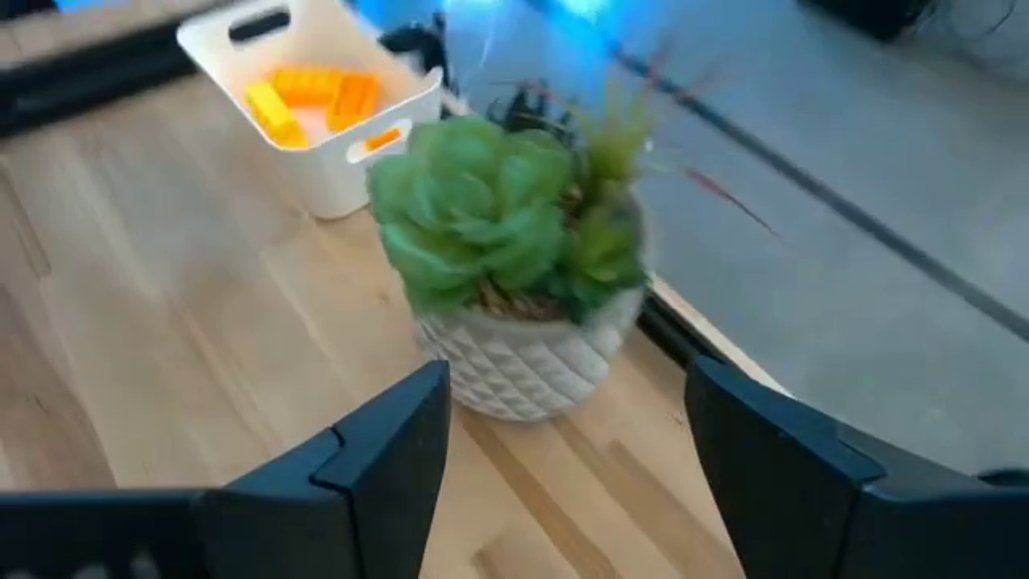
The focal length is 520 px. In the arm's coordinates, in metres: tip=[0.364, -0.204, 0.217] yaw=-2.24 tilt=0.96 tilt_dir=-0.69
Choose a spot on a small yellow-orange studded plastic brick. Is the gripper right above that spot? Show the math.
Small yellow-orange studded plastic brick: pixel (274, 114)
Spot straight below the gripper: (530, 549)
Gap right in the picture ≈ -0.214 m
Gap up in the picture ≈ 0.314 m
Picture right, in the arm's axes = (cos(yaw), sin(yaw)) = (cos(-2.24), sin(-2.24)) = (-0.620, -0.784)
Picture up, in the arm's axes = (-sin(yaw), cos(yaw)) = (0.784, -0.620)
Move = gap right * picture right + gap up * picture up = -0.214 * (-0.620, -0.784) + 0.314 * (0.784, -0.620) = (0.379, -0.027) m
Target = tip + move = (0.364, -0.204) + (0.379, -0.027) = (0.743, -0.231) m
Distance to move = sqrt(0.379^2 + (-0.027)^2) = 0.380 m
Lined up (within 0.02 m)? 0.380 >= 0.02, so no
